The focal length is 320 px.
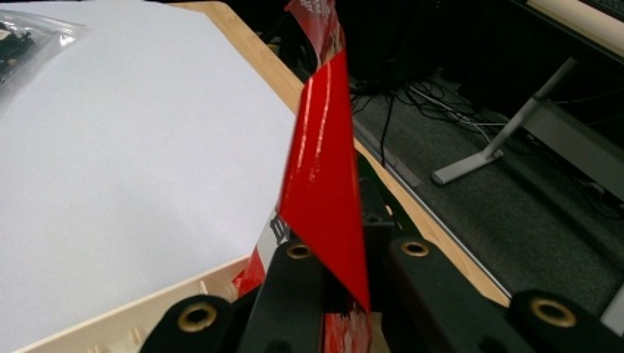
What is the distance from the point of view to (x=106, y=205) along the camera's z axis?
310mm

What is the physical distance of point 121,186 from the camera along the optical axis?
0.327 metres

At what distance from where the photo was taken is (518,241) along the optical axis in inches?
52.22

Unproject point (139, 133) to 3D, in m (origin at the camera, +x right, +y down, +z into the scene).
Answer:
(-0.204, -0.053, 0.377)

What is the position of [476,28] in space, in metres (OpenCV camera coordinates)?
(0.919, -0.830, 1.763)

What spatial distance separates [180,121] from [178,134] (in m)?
0.024

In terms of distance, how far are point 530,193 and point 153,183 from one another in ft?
5.646

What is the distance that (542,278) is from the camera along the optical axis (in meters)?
1.235

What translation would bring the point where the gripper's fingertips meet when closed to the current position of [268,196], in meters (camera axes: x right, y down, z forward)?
(-0.057, 0.013, 0.249)

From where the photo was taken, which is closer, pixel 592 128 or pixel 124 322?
pixel 124 322

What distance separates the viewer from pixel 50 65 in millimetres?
411

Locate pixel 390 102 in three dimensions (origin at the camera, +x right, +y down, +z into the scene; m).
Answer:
(0.438, -0.415, 1.753)

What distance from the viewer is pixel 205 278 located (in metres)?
0.239

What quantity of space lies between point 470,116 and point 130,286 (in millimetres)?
1955

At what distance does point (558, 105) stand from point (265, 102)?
1525mm

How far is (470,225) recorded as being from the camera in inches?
52.17

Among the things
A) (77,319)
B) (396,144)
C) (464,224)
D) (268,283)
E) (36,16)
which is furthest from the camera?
(396,144)

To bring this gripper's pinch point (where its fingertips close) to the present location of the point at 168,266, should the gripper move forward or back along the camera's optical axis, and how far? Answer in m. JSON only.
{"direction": "forward", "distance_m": 0.174}

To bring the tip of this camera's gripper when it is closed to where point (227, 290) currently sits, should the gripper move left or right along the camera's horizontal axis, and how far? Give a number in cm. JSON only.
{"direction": "left", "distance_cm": 7.9}

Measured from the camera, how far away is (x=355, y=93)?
5.700 feet

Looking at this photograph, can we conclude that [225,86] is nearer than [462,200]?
Yes

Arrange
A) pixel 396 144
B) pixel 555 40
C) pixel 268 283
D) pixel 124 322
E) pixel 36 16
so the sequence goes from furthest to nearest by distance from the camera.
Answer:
pixel 396 144
pixel 555 40
pixel 36 16
pixel 124 322
pixel 268 283

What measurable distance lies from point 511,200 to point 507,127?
34.1 centimetres

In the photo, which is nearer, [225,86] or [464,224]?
[225,86]

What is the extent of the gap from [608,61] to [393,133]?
2.994ft

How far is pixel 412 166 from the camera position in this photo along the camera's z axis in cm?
147.2

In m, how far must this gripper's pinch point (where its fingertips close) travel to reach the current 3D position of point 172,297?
0.181
